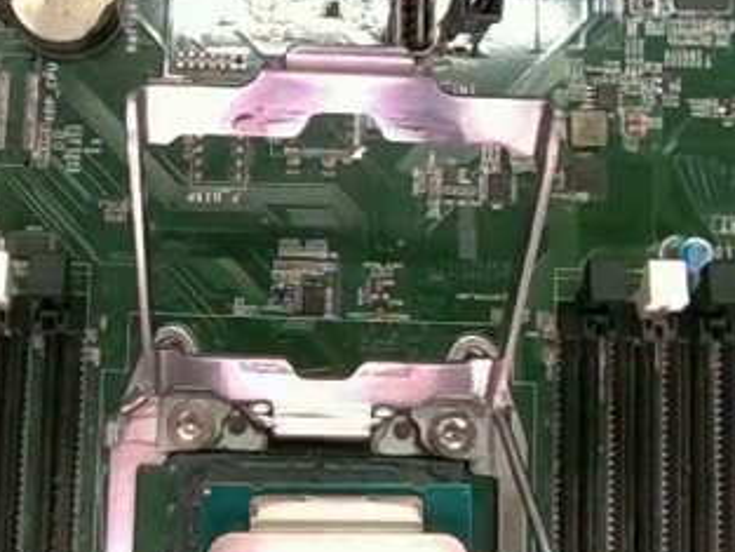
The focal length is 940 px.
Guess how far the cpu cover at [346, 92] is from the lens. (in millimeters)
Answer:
128 millimeters
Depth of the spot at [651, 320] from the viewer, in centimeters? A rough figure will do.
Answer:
17 centimeters
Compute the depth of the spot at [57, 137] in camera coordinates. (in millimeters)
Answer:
170 millimeters
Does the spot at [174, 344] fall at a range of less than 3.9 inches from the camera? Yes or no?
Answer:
no
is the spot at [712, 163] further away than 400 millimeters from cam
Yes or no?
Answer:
no
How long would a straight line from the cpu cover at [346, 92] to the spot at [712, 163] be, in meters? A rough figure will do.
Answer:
0.09 meters
